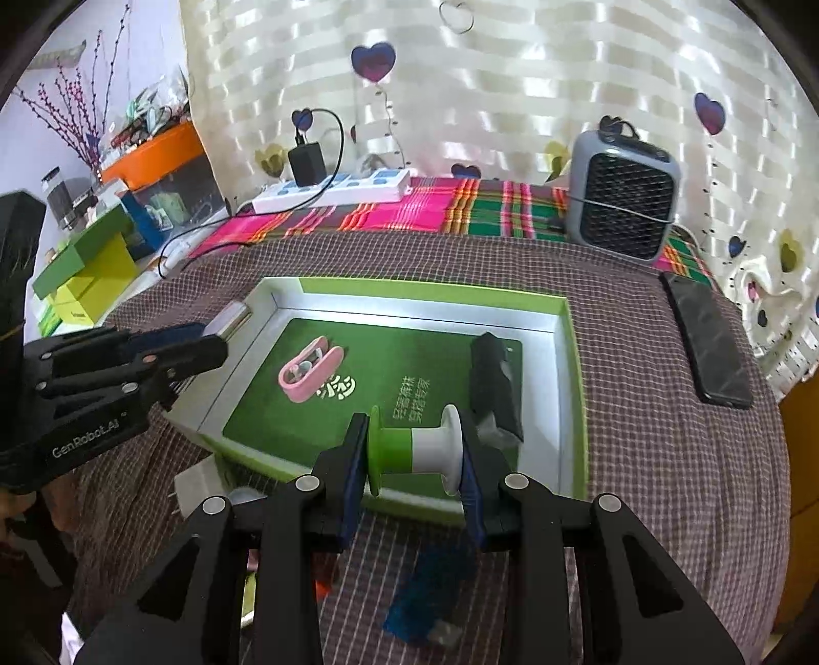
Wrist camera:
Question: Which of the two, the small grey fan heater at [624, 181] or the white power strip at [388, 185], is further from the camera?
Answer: The white power strip.

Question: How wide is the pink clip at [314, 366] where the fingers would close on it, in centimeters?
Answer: 2.5 cm.

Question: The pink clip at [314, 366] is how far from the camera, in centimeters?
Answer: 20.9 cm.

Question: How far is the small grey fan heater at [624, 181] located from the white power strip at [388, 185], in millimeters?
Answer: 290 mm.

